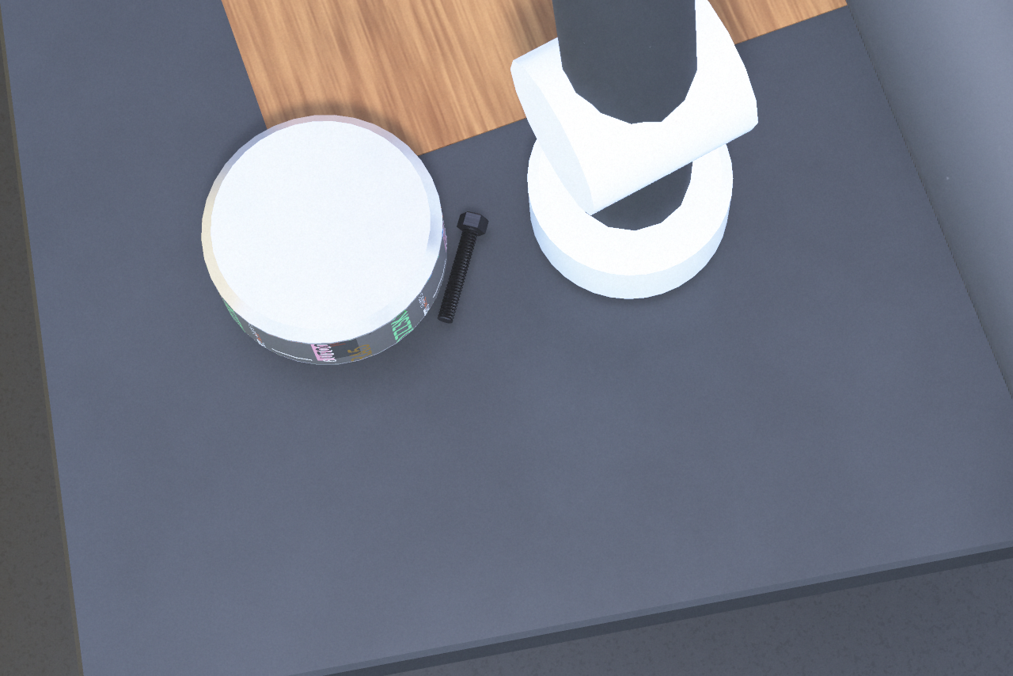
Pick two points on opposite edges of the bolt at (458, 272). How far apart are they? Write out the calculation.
Physical span ≈ 4.1 cm
Endpoints: (444, 321), (475, 213)
Span in the image = √((475 - 444)² + (321 - 213)²) = 112 px
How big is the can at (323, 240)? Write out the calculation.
Physical span ≈ 8.8 cm
Endpoints: (300, 118), (347, 361)
Span in the image = √((347 - 300)² + (361 - 118)²) = 248 px
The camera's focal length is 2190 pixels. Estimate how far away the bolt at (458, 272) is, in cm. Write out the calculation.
Depth = focal length · physical span / span in the image = 2190 · 4.1 / 112 = 80.2 cm
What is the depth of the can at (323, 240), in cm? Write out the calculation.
Depth = focal length · physical span / span in the image = 2190 · 8.8 / 248 = 77.7 cm
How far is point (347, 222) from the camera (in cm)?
76.4
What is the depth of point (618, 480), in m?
0.770
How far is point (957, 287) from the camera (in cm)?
78.6
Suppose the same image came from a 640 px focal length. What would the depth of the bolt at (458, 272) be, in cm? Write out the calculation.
Depth = focal length · physical span / span in the image = 640 · 4.1 / 112 = 23.4 cm
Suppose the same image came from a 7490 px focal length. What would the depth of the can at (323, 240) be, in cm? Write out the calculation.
Depth = focal length · physical span / span in the image = 7490 · 8.8 / 248 = 265.8 cm
